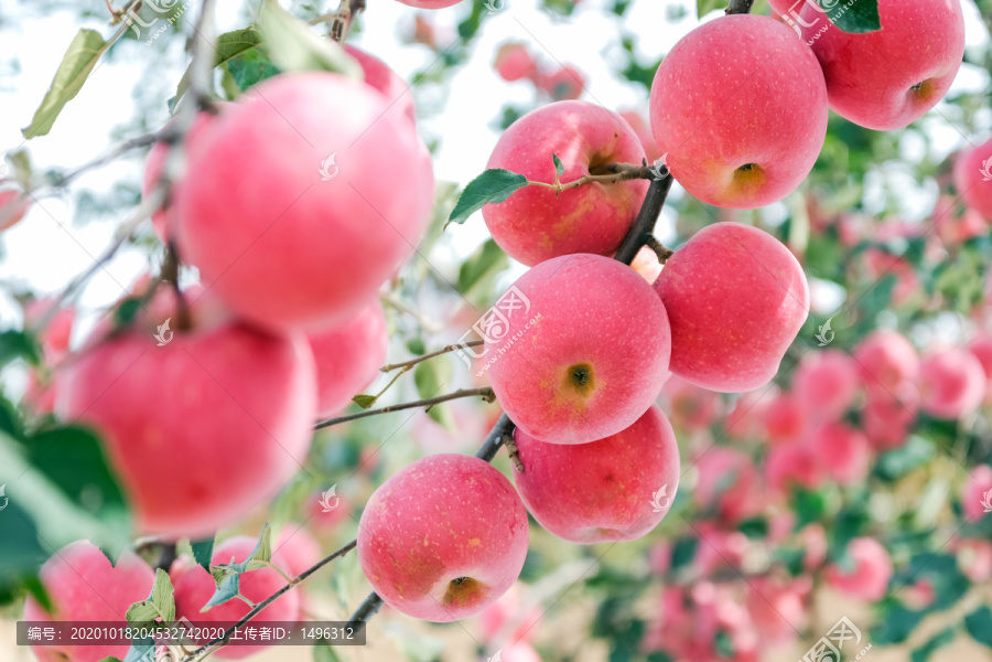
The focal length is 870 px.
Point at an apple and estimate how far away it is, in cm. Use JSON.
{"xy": [304, 200], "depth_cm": 26.1}
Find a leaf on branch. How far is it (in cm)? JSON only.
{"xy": [67, 79], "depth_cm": 42.0}
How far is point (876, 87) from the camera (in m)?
0.487
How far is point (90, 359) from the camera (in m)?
0.278
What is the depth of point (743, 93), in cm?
45.1
